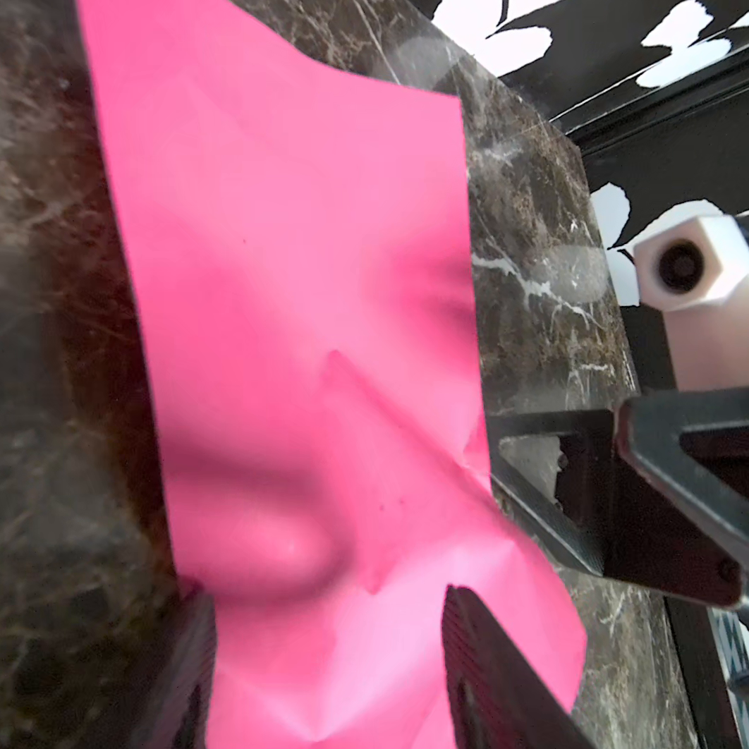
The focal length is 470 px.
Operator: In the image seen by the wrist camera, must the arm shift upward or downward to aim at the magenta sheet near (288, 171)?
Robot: Up.
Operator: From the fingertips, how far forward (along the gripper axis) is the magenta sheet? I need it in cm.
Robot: About 8.8 centimetres.
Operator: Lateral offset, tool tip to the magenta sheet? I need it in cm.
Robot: 1.0 centimetres to the left.
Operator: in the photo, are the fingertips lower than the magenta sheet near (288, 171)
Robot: Yes.
